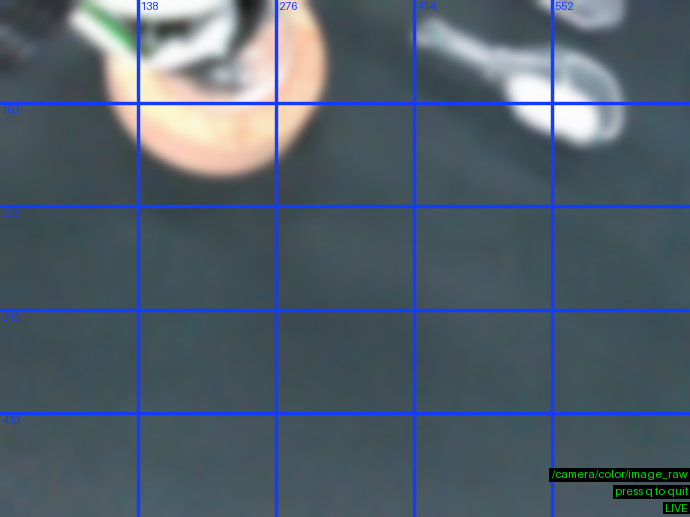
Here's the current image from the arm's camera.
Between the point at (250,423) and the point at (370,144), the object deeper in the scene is the point at (370,144).
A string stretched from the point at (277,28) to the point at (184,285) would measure 99 mm.
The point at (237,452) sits 241 mm from the camera.
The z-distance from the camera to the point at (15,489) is 215 mm.
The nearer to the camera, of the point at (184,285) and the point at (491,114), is the point at (184,285).
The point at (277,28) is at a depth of 234 mm.
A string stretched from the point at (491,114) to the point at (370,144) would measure 65 mm.
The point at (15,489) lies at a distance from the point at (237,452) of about 72 mm.
